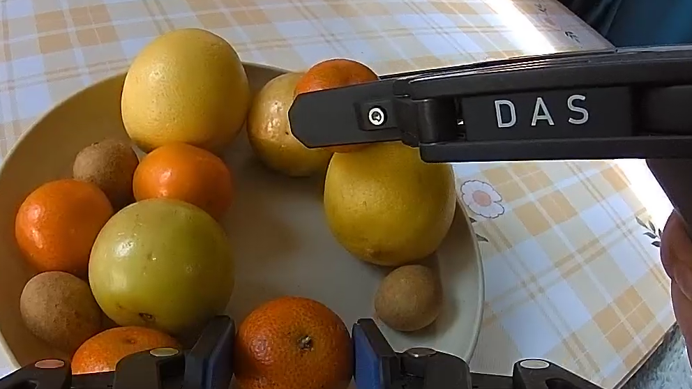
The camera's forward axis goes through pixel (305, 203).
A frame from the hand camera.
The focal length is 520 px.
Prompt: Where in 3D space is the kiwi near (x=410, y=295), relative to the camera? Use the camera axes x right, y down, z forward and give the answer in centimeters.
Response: [4.4, 3.3, 18.9]

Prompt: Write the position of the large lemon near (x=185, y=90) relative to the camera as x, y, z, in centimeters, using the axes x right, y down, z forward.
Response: [-4.1, -4.5, 19.9]

